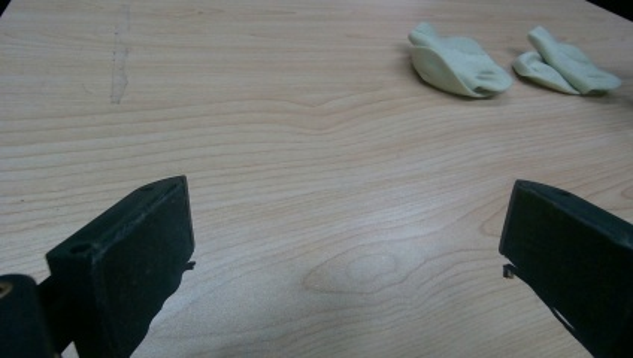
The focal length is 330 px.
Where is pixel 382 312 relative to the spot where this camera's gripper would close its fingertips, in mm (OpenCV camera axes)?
(17, 46, 16)

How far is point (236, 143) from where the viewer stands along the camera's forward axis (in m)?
0.185

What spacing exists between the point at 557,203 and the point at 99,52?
0.912ft

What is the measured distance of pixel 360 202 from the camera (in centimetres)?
16.9

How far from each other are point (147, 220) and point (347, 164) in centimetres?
13.1

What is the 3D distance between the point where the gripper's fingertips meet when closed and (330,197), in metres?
0.054

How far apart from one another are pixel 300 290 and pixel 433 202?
3.51 inches

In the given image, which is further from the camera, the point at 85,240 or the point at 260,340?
the point at 260,340

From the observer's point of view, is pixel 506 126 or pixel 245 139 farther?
pixel 506 126

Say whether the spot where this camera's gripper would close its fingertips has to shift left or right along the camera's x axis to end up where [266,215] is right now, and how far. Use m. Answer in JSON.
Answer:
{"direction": "left", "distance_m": 0.033}

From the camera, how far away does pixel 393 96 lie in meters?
0.247

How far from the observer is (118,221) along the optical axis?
0.063 m

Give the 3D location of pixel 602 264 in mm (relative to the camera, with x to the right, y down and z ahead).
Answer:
(56, 17, 63)

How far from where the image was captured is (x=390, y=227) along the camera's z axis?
160 mm

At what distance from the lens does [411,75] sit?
0.275 meters

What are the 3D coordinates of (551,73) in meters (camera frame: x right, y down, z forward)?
(0.220, -0.099, 0.300)

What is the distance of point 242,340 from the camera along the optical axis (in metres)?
0.115

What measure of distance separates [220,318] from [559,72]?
14.24 inches

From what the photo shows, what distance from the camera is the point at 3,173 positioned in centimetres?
14.9

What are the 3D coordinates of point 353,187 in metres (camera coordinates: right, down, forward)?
(0.020, 0.004, 0.175)

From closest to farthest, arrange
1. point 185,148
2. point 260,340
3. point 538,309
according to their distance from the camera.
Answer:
point 260,340 < point 538,309 < point 185,148

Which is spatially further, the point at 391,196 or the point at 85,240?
the point at 391,196

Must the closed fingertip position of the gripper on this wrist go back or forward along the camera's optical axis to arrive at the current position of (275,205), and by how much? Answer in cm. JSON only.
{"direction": "forward", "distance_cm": 4.6}

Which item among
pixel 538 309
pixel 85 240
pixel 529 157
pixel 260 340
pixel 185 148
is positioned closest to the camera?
pixel 85 240

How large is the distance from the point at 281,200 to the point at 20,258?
0.346 ft

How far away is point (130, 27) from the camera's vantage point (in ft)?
0.858

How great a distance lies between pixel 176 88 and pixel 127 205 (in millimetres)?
165
